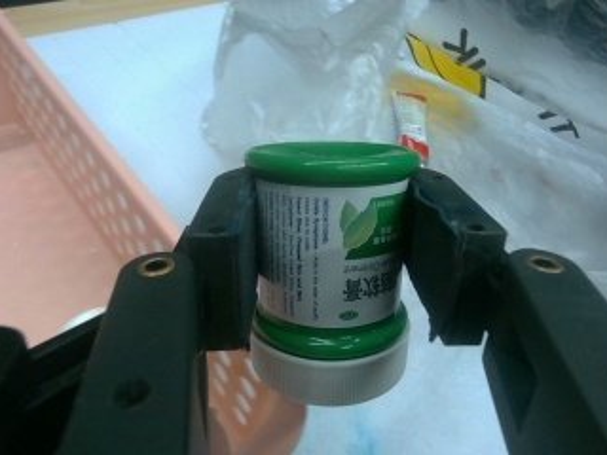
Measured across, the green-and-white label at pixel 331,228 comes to 3 cm.
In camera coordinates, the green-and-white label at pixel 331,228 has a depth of 9 cm.
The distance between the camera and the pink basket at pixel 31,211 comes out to 24 cm.
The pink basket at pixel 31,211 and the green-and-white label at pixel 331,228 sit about 22 cm from each other.
